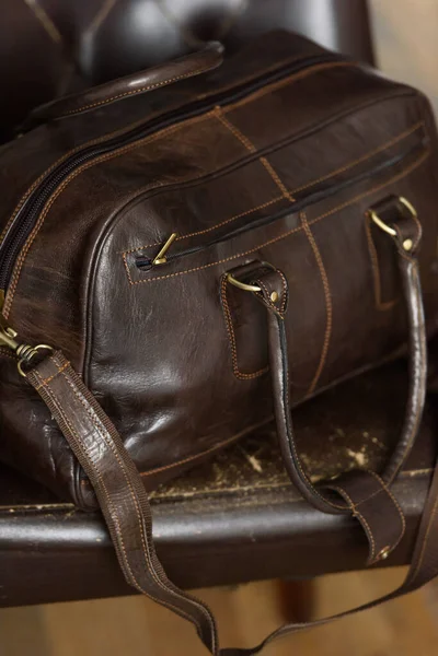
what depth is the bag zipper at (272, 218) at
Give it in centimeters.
96.4
